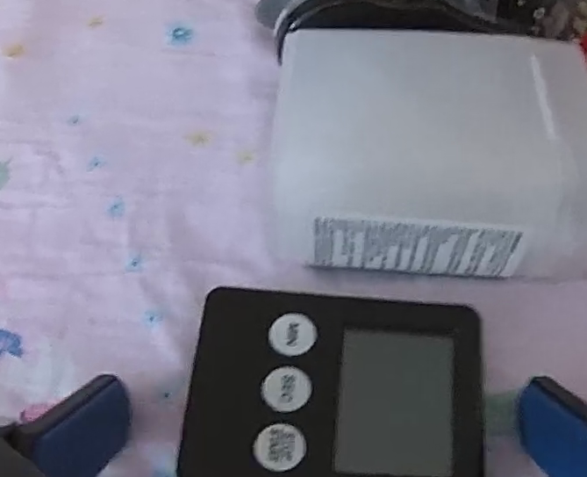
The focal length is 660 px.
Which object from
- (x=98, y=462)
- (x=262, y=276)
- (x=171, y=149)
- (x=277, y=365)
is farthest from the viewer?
(x=171, y=149)

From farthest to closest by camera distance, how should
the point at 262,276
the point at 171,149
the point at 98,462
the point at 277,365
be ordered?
the point at 171,149 → the point at 262,276 → the point at 277,365 → the point at 98,462

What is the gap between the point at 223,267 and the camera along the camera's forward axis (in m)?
0.175

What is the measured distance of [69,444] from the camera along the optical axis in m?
0.115

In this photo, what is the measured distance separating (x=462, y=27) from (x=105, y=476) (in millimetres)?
161

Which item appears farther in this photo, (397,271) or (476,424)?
(397,271)

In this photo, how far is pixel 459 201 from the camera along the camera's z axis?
14.3 cm

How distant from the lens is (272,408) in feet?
0.470

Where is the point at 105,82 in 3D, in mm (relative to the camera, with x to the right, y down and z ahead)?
(-66, -54, 218)

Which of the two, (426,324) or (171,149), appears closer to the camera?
(426,324)

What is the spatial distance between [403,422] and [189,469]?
0.048m

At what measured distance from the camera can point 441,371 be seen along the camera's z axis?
148 millimetres

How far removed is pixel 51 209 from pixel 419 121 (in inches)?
4.37

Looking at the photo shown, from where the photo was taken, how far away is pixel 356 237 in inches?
6.02

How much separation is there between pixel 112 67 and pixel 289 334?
0.125m

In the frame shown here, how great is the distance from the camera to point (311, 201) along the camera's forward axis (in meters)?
0.146

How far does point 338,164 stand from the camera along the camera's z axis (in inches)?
5.72

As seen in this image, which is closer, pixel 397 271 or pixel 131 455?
pixel 131 455

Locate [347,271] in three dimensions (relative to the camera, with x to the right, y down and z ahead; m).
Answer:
(0.014, 0.009, 0.172)

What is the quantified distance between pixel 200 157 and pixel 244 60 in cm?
4.5

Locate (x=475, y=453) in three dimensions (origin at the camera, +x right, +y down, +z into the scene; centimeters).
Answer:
(4.0, 4.8, 13.6)

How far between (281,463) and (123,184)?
98 millimetres

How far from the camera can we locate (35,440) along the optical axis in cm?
10.4
